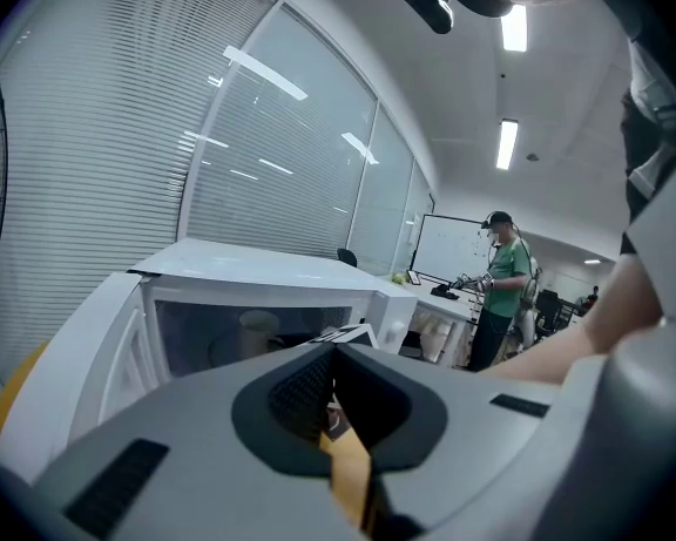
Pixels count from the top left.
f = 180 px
By my estimate, the spot at pixel (440, 220) is 2.38m from the camera.
Taking depth into account, the spot at pixel (440, 220) and the spot at pixel (190, 216) are 2.84m apart.
Seen from the camera, the spot at pixel (303, 97) lies at a depth of 0.71m.
From the viewpoint of this photo, the spot at pixel (230, 155) is 0.58m away.
From the viewpoint of this photo, the spot at pixel (190, 216) is 0.54m away.
